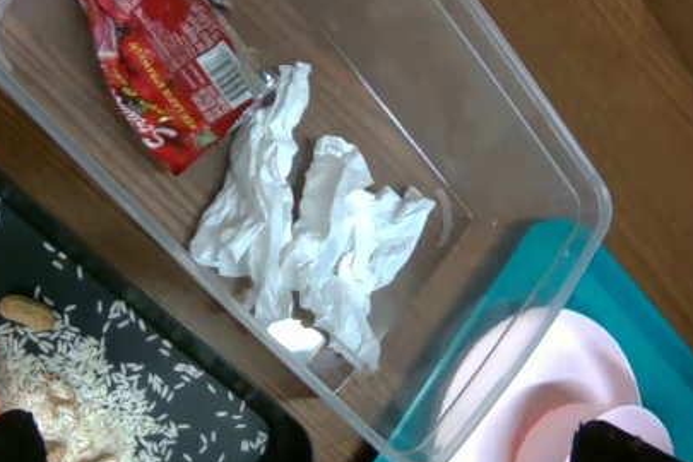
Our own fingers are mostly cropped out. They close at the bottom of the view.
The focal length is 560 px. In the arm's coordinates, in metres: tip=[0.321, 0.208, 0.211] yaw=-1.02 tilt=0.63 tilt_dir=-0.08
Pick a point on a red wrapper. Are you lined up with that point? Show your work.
Red wrapper: at (161, 47)
Going straight down, the gripper lands at: (144, 323)
Gap right in the picture ≈ 0.002 m
Gap up in the picture ≈ 0.142 m
Picture right, in the arm's axes = (cos(yaw), sin(yaw)) = (cos(-1.02), sin(-1.02)) = (0.523, -0.852)
Picture up, in the arm's axes = (-sin(yaw), cos(yaw)) = (0.852, 0.523)
Move = gap right × picture right + gap up × picture up = 0.002 × (0.523, -0.852) + 0.142 × (0.852, 0.523) = (0.122, 0.073) m
Goal = tip + move = (0.321, 0.208) + (0.122, 0.073) = (0.443, 0.281) m
Length of the move = √(0.122² + 0.073²) = 0.142 m
Lined up (within 0.02 m)? 0.142 ≥ 0.02, so no
